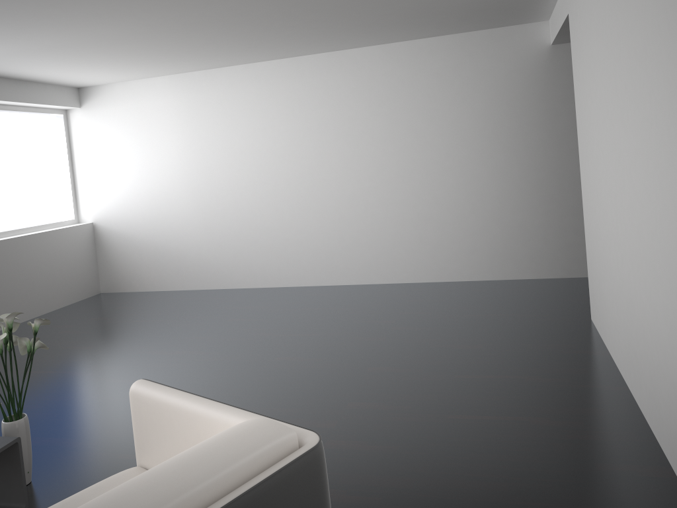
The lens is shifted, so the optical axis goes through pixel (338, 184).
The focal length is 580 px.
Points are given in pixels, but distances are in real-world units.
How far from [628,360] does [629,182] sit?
1019 mm

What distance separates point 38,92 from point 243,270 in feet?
9.79

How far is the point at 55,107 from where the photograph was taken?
6.78 metres

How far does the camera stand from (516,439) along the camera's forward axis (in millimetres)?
2678

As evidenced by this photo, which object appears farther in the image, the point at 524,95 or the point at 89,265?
the point at 89,265

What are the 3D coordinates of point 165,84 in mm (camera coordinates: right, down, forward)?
(-1992, -1142, 6708)

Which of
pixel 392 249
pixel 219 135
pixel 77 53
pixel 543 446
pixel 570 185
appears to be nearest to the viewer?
pixel 543 446

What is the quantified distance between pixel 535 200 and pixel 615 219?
104 inches

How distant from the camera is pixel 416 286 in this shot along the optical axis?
5939mm

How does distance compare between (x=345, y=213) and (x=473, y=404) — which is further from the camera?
(x=345, y=213)

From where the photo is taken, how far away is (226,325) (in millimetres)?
5116

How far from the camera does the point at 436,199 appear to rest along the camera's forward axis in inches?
235

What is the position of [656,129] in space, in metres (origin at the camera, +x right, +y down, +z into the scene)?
(1.19, -0.21, 2.18)

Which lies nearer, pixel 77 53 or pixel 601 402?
pixel 601 402

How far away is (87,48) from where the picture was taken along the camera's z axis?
4.99m

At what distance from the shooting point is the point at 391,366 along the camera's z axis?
12.3ft

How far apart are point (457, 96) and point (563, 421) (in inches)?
144

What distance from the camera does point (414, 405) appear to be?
3135 millimetres

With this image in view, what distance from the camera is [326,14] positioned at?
4.59 metres

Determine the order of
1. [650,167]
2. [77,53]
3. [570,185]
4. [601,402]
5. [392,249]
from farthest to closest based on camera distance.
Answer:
1. [392,249]
2. [570,185]
3. [77,53]
4. [601,402]
5. [650,167]

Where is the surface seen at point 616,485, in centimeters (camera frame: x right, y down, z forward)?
(108, 117, 226)

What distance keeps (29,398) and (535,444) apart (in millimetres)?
3118

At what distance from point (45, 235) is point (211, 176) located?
1.87 metres
